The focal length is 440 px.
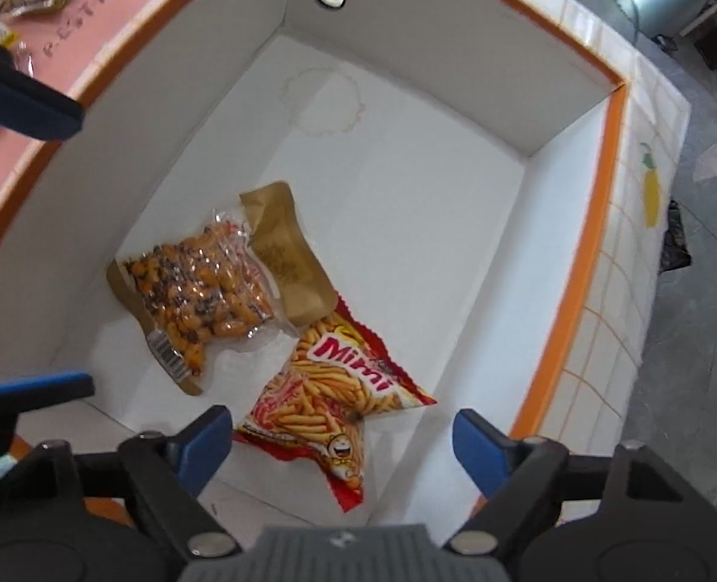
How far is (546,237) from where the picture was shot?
21.8 centimetres

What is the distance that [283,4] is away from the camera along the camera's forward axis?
0.244 metres

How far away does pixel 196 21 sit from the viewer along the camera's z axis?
7.04 inches

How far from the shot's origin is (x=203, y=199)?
0.815 feet

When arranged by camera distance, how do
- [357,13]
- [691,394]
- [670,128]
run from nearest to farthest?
[357,13]
[670,128]
[691,394]

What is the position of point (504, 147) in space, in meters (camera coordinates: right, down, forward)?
(0.102, -0.101, 0.290)

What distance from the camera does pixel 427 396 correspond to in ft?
0.808

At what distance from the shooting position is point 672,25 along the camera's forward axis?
974mm

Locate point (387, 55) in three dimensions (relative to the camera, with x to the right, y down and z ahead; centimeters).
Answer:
(1.9, -15.2, 25.8)

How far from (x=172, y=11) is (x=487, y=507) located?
0.211 m

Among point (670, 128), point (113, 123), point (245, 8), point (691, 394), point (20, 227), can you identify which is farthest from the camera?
point (691, 394)

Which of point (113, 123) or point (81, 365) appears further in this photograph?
point (81, 365)

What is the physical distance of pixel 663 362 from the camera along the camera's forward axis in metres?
0.822

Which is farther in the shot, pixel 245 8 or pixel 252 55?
pixel 252 55

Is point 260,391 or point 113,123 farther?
point 260,391

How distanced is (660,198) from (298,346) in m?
0.381

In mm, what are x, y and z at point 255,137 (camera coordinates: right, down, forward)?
(-64, -96, 262)

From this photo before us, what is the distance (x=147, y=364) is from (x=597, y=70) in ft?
0.973

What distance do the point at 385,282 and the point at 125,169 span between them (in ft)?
0.520

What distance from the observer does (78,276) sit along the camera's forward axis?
205 millimetres

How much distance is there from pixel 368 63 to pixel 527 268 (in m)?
0.169

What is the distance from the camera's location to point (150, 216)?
0.239 m

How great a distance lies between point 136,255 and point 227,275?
0.188ft
